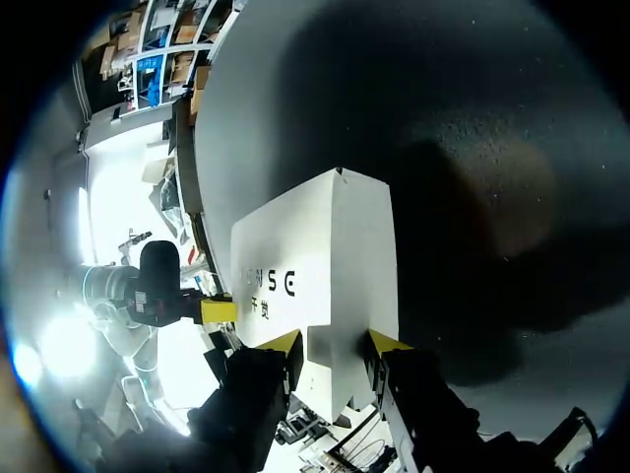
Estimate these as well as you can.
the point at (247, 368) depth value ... 3 inches
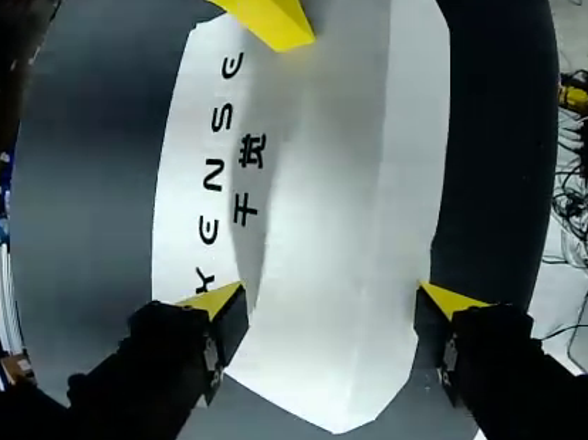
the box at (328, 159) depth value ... 4 inches
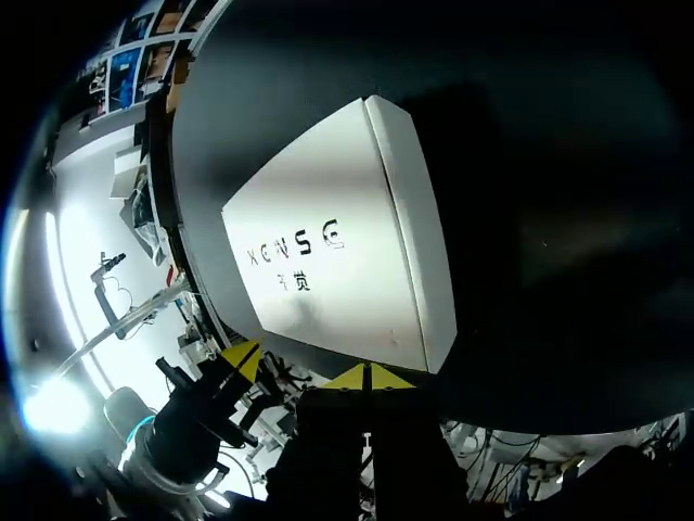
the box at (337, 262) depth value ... 4 inches
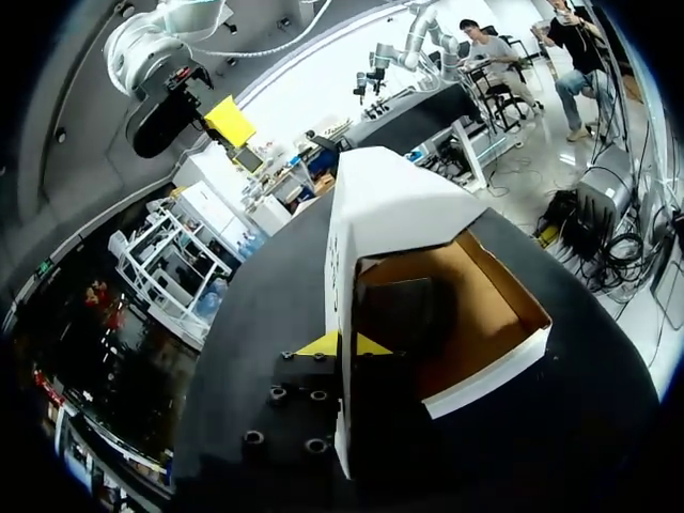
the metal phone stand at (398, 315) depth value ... 7 inches
